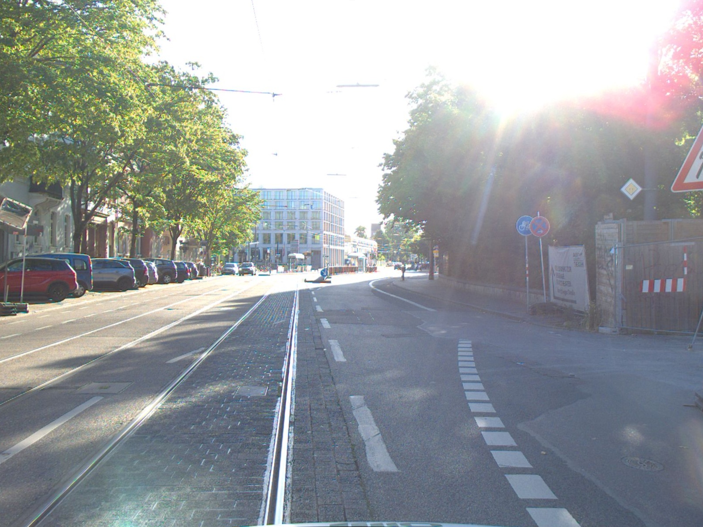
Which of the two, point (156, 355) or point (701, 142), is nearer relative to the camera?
point (701, 142)

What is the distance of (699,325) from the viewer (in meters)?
13.1

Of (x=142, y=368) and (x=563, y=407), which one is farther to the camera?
(x=142, y=368)

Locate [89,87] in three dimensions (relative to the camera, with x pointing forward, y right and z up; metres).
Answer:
(19.17, -7.09, 4.55)

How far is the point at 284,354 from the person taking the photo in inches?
463

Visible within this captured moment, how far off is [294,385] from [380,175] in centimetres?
4296

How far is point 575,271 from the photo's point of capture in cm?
1968

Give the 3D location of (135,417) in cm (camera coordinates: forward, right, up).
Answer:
(701, -213, -145)

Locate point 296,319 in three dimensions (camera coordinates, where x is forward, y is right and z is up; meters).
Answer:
(18.76, -1.45, -1.40)

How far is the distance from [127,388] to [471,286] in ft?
103

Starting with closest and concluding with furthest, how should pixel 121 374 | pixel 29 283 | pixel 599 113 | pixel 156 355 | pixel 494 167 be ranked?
pixel 121 374
pixel 156 355
pixel 599 113
pixel 29 283
pixel 494 167

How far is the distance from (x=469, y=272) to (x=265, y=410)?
36.8 metres

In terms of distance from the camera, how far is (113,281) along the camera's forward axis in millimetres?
36943

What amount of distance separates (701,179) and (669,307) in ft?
32.4

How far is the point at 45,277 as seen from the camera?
27.3 meters

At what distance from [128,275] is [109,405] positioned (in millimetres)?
31382

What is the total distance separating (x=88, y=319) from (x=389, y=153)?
1404 inches

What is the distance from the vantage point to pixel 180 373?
9789 millimetres

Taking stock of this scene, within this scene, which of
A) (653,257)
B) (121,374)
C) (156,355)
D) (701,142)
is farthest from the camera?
(653,257)

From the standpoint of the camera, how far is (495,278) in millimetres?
35916

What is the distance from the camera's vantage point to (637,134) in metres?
18.8

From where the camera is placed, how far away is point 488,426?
22.3 feet

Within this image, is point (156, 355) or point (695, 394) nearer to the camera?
point (695, 394)
